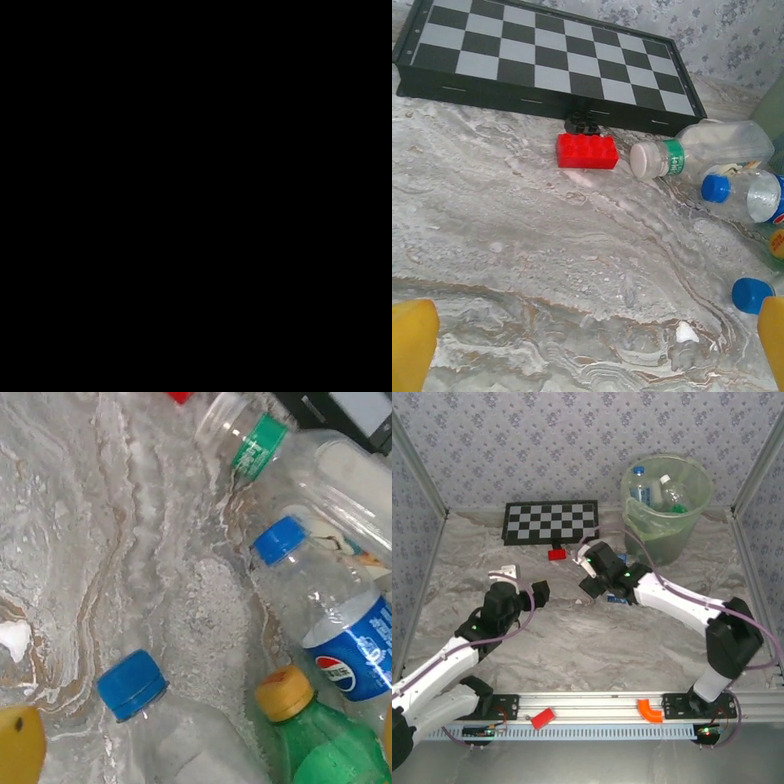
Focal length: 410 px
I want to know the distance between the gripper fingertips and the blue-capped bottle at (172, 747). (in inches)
about 4.0 inches
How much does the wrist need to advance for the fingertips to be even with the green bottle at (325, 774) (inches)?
about 2.8 inches
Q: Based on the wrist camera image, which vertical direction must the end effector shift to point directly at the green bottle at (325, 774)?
down
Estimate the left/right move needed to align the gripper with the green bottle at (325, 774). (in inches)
right: 2.2 inches
